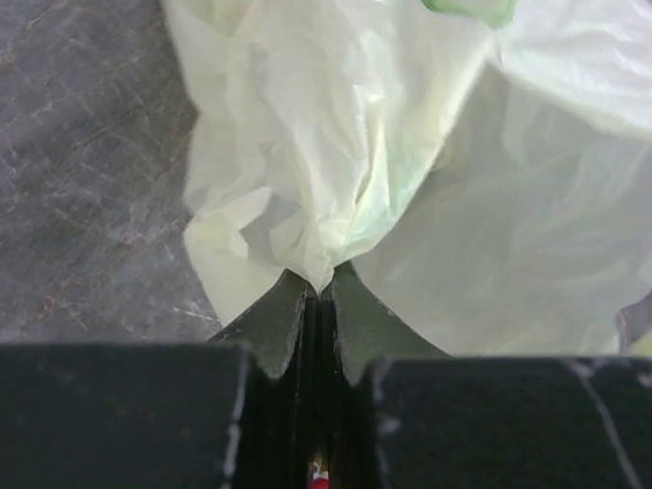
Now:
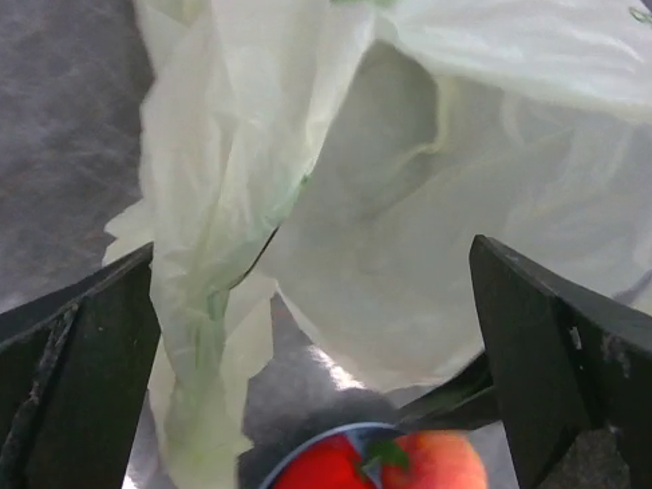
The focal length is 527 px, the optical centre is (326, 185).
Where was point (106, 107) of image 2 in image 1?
[83, 145]
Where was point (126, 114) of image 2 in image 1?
[104, 152]
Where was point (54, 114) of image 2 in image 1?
[26, 153]
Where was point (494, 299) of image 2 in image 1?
on the gripper
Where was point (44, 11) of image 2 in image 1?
[15, 42]
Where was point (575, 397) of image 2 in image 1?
on the gripper
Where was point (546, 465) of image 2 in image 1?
on the gripper
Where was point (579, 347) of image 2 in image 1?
on the gripper
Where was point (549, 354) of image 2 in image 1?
on the gripper
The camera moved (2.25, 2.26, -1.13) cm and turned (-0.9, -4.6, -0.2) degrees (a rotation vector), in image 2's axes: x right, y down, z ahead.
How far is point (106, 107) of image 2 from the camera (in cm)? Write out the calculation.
In image 1: (83, 145)
Lens distortion: small
Without the rotation = (83, 145) rotated by (0.9, 4.6, 0.2) degrees = (132, 137)
Shift in y = 137 − 107 = 30 px
Pixels from centre = 137 − 185 = -48 px
Depth = (focal length × move down − pixels from centre × move ahead) / shift = (527 × 2.26 − (-48) × (-1.13)) / 30 = (1191.02 − 54.24) / 30 = 1136.78 / 30 = 37.9 cm
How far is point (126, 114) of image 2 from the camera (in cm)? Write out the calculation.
In image 1: (104, 152)
Lens distortion: small
Without the rotation = (104, 152) rotated by (0.9, 4.6, 0.2) degrees = (152, 144)
Shift in y = 144 − 114 = 30 px
Pixels from centre = 144 − 185 = -41 px
Depth = (focal length × move down − pixels from centre × move ahead) / shift = (527 × 2.26 − (-41) × (-1.13)) / 30 = (1191.02 − 46.33) / 30 = 1144.69 / 30 = 38.2 cm
